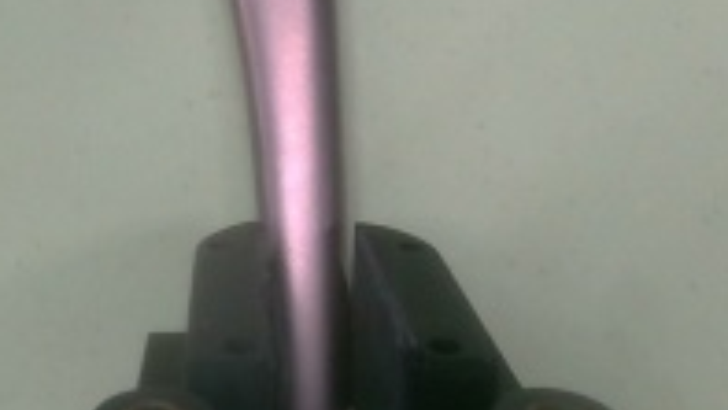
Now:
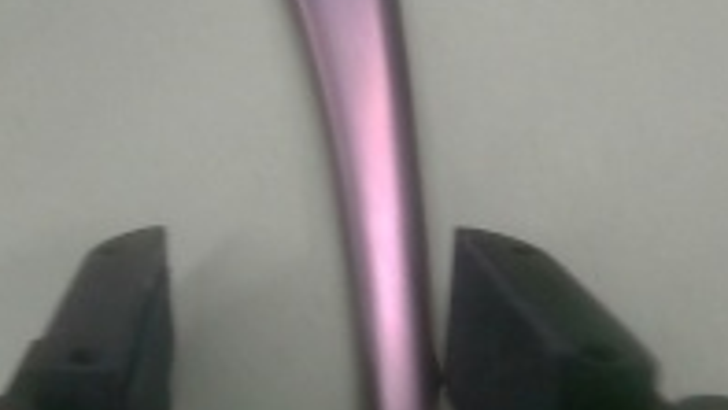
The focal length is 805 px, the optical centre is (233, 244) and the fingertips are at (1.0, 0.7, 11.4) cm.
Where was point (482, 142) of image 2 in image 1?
[410, 128]
